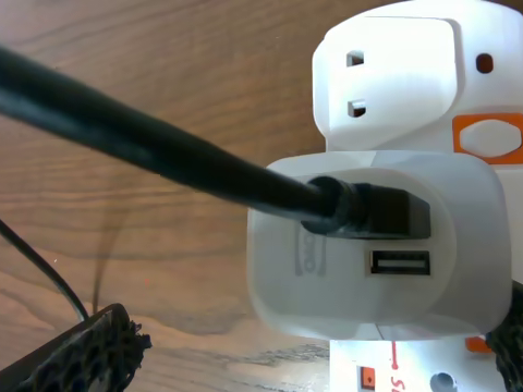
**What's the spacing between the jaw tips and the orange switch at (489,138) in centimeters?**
8.0 centimeters

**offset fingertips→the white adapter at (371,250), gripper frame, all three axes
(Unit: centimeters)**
1.8 centimeters right, 2.3 centimeters up, 0.1 centimeters forward

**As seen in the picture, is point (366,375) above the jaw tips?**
no

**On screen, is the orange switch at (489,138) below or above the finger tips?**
above

